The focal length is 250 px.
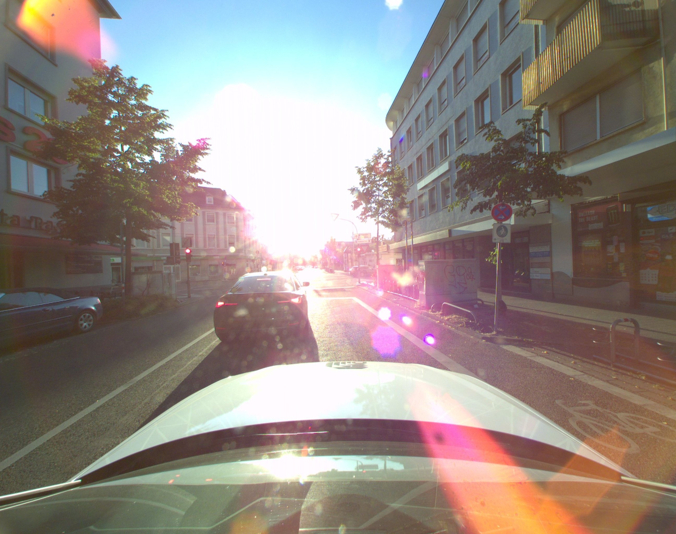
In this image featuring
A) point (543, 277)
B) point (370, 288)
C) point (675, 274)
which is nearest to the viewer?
point (675, 274)

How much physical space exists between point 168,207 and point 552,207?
47.6 ft

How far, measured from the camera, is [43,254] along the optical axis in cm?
1045

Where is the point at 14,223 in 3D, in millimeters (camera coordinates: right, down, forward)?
(-12110, -1525, 9322)

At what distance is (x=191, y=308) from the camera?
438 inches

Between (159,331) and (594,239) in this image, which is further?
(594,239)

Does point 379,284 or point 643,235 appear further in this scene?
point 379,284

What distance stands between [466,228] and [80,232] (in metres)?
15.7

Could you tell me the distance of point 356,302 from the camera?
35.1ft

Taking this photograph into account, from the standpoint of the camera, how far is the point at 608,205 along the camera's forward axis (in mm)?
7605

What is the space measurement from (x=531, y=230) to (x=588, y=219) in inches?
81.3

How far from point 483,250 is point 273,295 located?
40.1ft

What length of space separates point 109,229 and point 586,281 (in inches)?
690

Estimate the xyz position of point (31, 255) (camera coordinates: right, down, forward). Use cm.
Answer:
(-1228, -39, 999)

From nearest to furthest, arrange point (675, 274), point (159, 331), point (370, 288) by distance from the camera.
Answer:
1. point (159, 331)
2. point (675, 274)
3. point (370, 288)

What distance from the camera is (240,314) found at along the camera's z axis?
4.63 meters

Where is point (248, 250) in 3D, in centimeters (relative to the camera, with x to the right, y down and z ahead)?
(-1667, -267, 4469)

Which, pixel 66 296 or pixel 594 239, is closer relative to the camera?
pixel 66 296

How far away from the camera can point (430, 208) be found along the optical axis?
60.7 ft

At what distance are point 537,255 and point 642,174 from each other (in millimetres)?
3760

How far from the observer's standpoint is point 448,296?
8.96 m

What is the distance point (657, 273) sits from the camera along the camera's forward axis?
6.58 m

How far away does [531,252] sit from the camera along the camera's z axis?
399 inches
